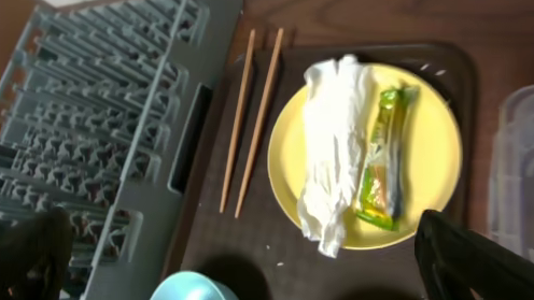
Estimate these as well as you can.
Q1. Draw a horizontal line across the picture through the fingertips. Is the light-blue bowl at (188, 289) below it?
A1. yes

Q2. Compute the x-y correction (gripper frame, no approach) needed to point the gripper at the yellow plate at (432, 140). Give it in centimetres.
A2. right by 17.2 centimetres, then down by 8.2 centimetres

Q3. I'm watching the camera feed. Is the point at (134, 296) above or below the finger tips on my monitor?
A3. below

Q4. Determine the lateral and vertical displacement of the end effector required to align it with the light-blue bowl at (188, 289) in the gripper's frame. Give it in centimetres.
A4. left by 5.6 centimetres, then down by 26.2 centimetres

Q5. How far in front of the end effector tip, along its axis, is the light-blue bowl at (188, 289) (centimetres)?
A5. roughly 19.1 centimetres

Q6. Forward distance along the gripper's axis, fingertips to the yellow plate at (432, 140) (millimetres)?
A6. roughly 202 millimetres

